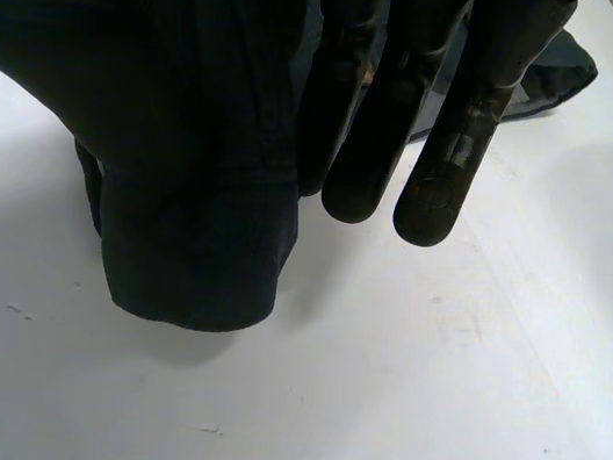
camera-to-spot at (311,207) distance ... 18.6 centimetres
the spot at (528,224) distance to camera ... 27.5 centimetres
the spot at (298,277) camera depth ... 16.9 centimetres
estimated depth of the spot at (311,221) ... 18.3 centimetres
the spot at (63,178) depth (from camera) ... 13.4 centimetres
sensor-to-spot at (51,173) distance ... 13.3 centimetres
